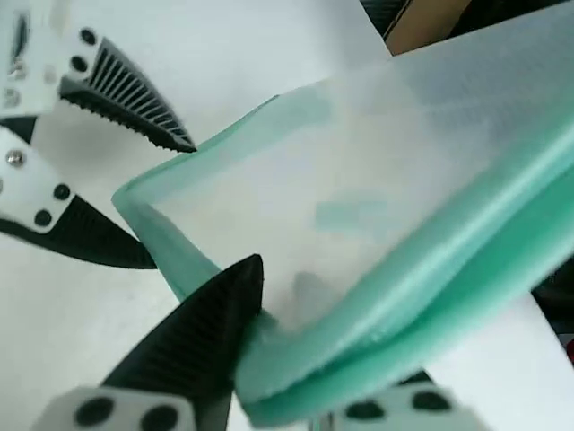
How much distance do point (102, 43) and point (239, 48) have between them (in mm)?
269

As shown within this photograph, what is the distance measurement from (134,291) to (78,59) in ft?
0.57

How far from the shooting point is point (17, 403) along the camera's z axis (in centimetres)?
23.5

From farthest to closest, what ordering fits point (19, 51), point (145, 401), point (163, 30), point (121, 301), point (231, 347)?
point (163, 30), point (121, 301), point (19, 51), point (231, 347), point (145, 401)

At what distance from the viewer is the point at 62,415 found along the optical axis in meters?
0.07

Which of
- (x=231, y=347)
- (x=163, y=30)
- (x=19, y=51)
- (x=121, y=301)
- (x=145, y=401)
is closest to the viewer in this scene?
(x=145, y=401)

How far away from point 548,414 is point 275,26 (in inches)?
20.62

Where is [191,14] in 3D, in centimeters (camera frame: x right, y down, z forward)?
(-10.2, -19.7, 39.8)

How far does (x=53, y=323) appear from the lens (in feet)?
0.85

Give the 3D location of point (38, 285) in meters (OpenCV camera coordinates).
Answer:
(-0.166, 0.045, 0.261)

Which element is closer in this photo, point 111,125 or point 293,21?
point 111,125

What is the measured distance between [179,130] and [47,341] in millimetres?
162

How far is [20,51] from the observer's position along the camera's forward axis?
0.14m

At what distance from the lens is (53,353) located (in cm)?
25.2

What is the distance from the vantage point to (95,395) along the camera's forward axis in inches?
2.97

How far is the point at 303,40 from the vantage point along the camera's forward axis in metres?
0.46

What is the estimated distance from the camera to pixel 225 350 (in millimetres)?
96

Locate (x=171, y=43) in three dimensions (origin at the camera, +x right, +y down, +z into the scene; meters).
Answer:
(-0.114, -0.159, 0.375)

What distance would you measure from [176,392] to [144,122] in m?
0.14

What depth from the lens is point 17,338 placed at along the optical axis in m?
0.25

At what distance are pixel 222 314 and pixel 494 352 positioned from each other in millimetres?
422

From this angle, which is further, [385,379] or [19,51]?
[19,51]
